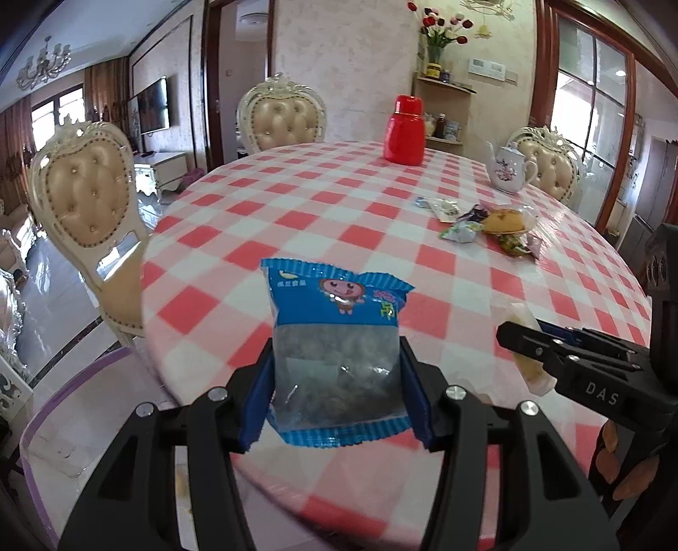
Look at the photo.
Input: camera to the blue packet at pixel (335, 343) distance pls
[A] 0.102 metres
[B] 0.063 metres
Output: A
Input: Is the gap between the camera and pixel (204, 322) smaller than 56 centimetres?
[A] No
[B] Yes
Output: B
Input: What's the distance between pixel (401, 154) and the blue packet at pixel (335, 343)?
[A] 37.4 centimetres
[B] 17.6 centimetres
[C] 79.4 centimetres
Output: C
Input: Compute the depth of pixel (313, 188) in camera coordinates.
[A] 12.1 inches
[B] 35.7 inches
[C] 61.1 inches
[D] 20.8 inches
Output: D
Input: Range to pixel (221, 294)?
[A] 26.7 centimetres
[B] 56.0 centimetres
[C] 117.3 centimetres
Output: A
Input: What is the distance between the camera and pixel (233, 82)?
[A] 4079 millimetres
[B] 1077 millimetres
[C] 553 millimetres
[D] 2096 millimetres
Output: D
